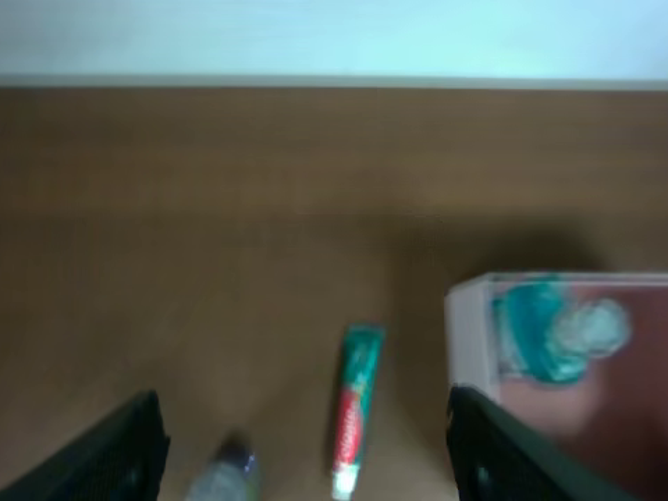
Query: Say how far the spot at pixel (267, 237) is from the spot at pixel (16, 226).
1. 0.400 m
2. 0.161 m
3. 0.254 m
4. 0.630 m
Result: 3
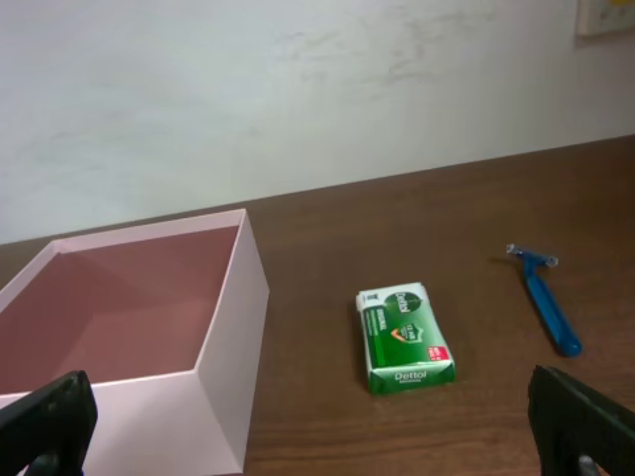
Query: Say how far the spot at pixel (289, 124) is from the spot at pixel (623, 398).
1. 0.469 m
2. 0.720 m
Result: 1
